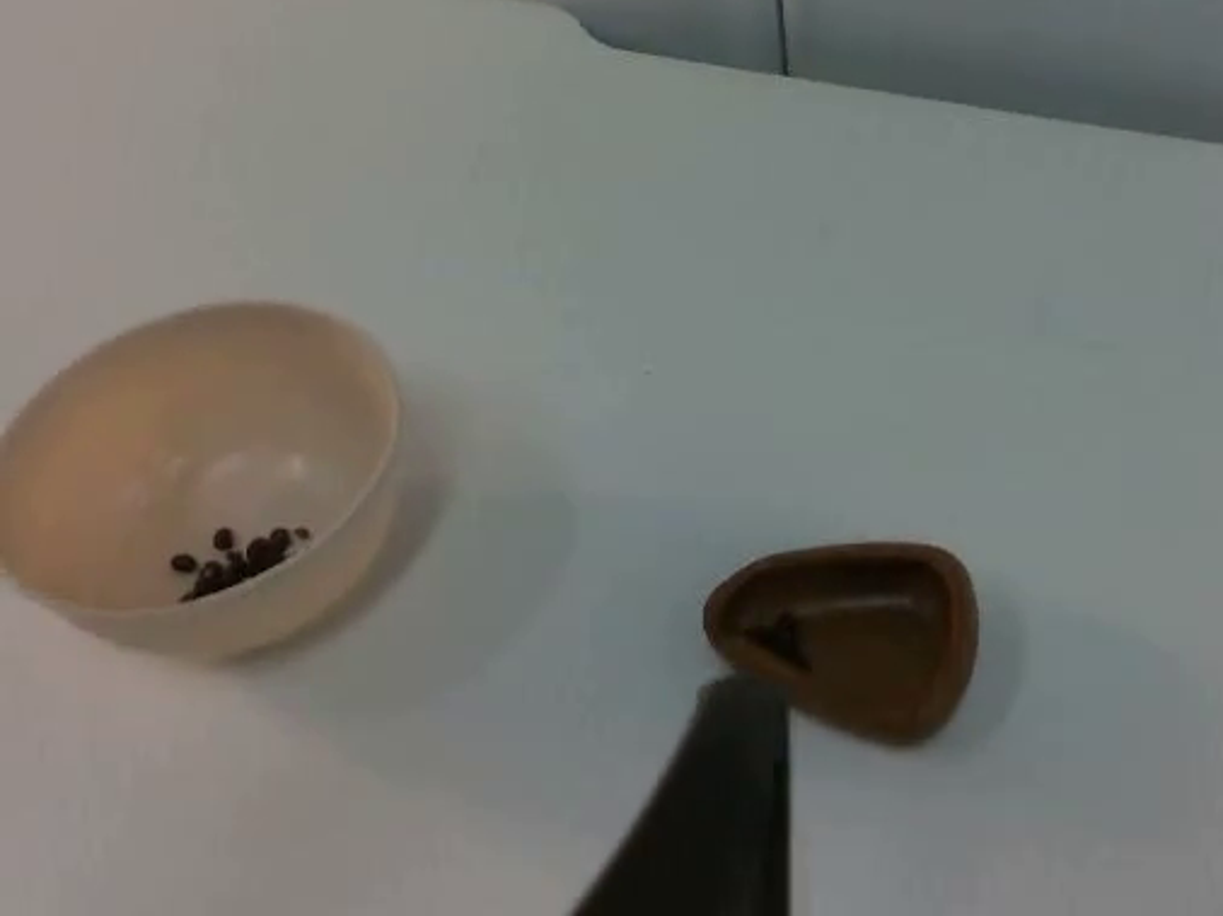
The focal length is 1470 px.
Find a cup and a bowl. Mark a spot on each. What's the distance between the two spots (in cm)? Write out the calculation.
Cup: pixel (851, 634), depth: about 52.1 cm
Bowl: pixel (146, 412), depth: about 57.4 cm
Difference in the image plane: about 28.1 cm
Depth difference = 57.4 - 52.1 = 5.3 cm
Total distance = sqrt(difference in the image plane^2 + depth difference^2) = sqrt(28.1^2 + 5.3^2) = 28.6 cm
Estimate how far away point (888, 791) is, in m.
0.49
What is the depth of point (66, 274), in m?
0.70
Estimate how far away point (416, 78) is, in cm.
79.3
